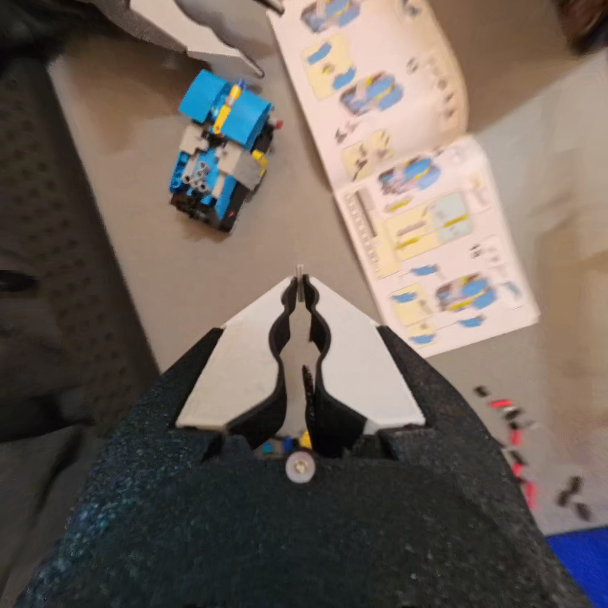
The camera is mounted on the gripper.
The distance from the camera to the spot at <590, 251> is 226 millimetres.
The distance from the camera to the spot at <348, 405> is 68 millimetres.
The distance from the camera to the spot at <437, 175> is 227 millimetres.
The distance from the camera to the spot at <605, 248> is 224 millimetres.
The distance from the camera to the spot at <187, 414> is 65 millimetres.
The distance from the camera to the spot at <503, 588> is 38 millimetres.
